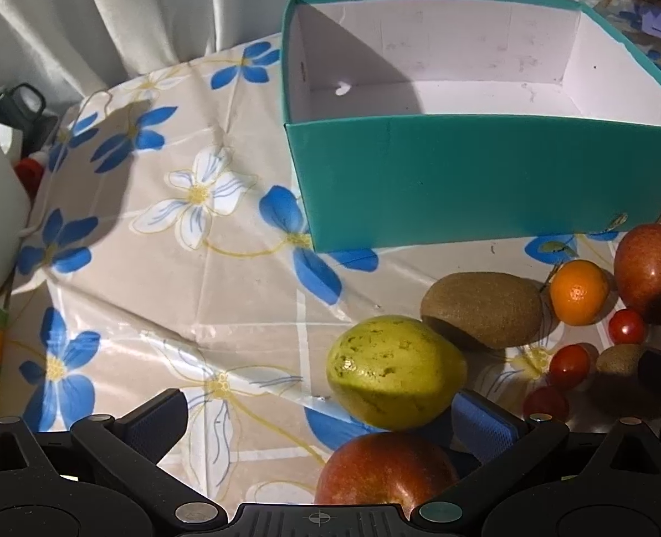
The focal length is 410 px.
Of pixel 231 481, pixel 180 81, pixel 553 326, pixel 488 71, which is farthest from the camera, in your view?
pixel 180 81

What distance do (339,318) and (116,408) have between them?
160 mm

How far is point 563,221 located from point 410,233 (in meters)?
0.113

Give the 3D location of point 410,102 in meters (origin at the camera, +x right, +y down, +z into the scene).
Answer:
(0.076, -0.157, 0.367)

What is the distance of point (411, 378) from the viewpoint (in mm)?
176

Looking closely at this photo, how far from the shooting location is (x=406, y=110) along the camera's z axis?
36.1cm

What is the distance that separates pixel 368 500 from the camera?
15.0 cm

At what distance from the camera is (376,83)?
38.9cm

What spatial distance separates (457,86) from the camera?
37.8cm

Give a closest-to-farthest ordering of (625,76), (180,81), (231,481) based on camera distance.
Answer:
(231,481), (625,76), (180,81)

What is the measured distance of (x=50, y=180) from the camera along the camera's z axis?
0.376 meters

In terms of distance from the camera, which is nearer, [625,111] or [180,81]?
[625,111]

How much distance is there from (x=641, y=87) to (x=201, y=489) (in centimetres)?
43.8

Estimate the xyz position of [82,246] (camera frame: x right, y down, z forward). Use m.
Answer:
(-0.216, -0.022, 0.316)

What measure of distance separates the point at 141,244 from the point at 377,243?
0.609 ft

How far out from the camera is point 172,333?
0.858ft

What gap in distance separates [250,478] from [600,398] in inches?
8.21

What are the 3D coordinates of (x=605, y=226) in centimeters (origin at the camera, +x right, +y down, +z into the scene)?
(21.0, -3.5, 26.5)

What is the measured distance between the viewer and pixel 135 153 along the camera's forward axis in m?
0.375

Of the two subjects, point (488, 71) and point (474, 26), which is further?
point (488, 71)

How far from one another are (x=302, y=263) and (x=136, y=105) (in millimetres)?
324

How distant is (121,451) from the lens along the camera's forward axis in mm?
77

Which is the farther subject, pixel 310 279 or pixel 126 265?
pixel 126 265
